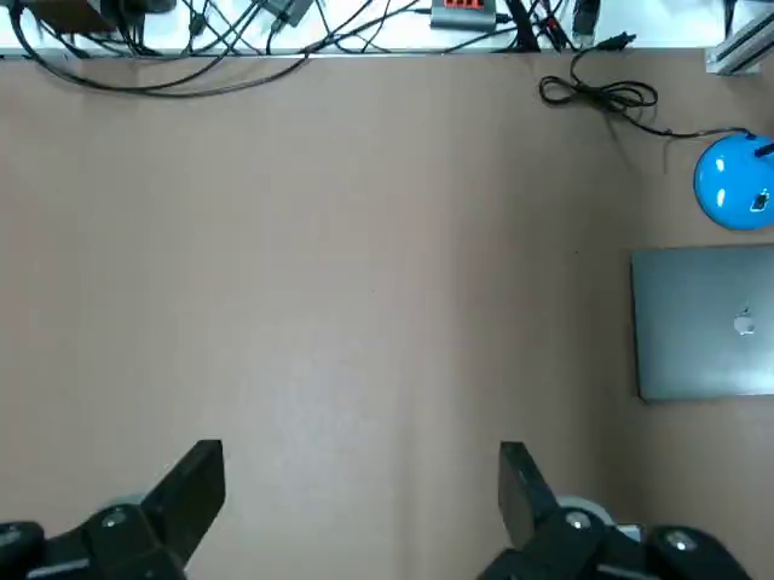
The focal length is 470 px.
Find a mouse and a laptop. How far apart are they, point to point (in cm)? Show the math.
Mouse: pixel (732, 178), depth ≈ 65.3 cm
Laptop: pixel (703, 299), depth ≈ 66.4 cm
Gap in the image plane ≈ 17.3 cm
Depth gap = 66.4 - 65.3 = 1.1 cm
Distance = sqrt(gap in the image plane^2 + depth gap^2) = sqrt(17.3^2 + 1.1^2) = 17.3 cm
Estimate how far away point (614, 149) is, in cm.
68.2
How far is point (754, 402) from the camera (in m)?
0.663
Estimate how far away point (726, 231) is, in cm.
67.5
